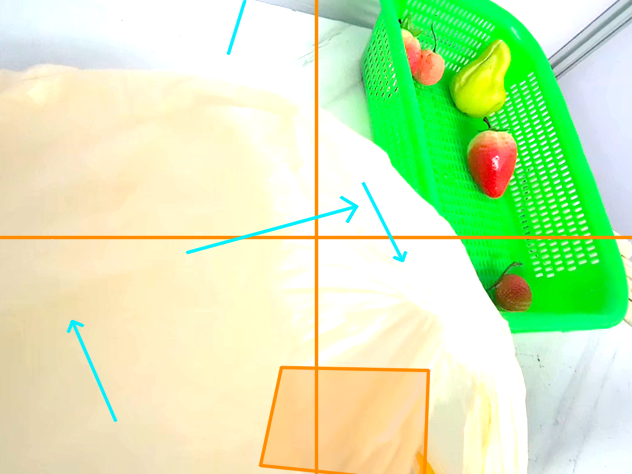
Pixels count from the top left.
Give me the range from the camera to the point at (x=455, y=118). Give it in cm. 52.9
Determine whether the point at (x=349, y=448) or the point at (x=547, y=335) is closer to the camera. point at (x=349, y=448)
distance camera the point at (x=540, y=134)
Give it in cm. 49.5
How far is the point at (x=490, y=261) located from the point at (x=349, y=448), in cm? 42.1
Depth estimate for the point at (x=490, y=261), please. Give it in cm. 46.3
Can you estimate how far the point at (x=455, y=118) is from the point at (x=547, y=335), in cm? 27.8
